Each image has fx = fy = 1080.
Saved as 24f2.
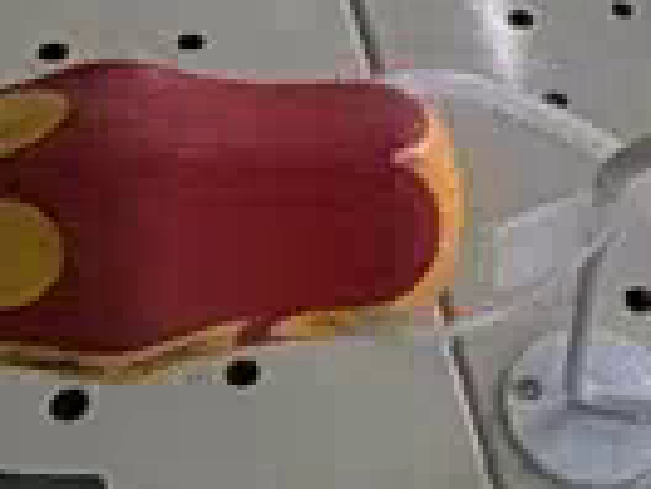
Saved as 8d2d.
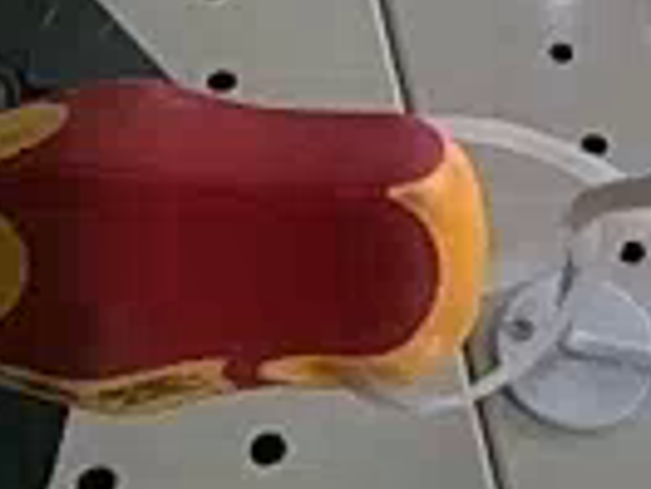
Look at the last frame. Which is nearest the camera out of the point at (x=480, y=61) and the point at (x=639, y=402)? That would be the point at (x=639, y=402).
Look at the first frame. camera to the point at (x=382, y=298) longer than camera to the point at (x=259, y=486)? No.
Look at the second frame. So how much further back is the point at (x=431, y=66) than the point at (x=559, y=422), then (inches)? The gap is 1.9 in.
